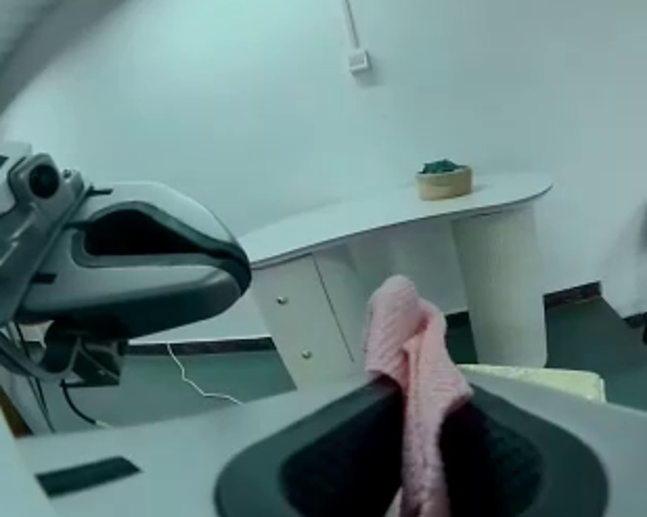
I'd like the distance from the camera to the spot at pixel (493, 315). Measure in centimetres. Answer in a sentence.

The camera is 95.9 centimeters from the spot at pixel (493, 315).

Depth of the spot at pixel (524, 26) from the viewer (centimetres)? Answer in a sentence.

The camera is 88.4 centimeters from the spot at pixel (524, 26).

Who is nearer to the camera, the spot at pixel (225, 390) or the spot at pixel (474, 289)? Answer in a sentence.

I'd say the spot at pixel (474, 289).

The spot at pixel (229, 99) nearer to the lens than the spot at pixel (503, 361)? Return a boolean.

False

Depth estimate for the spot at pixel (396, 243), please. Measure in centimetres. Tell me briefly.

About 144.3 centimeters.

